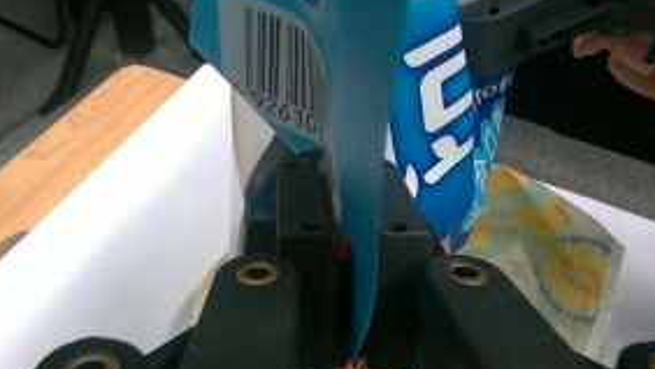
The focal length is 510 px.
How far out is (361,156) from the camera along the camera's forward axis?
2.73 inches

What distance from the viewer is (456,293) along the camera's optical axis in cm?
7.1

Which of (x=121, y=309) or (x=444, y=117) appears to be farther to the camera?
(x=121, y=309)

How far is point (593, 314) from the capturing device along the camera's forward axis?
1.093 feet

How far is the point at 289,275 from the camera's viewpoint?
0.073m

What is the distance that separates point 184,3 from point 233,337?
5.599ft

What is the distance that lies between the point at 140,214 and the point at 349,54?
1.197 feet

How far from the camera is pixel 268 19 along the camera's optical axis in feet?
0.350

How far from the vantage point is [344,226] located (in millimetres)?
80

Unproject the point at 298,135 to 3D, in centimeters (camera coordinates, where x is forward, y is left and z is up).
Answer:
(12.4, 0.7, 1.2)

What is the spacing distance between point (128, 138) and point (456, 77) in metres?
0.370

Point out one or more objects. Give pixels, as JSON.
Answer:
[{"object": "blue film", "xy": [351, 133]}]

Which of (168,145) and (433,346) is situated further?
(168,145)

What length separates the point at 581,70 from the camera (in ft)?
4.188

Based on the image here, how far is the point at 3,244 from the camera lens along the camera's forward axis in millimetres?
381

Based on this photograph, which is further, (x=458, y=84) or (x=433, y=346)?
(x=458, y=84)

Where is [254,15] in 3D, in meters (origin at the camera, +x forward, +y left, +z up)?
(0.111, 0.016, 0.038)

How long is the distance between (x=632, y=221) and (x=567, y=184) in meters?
0.978
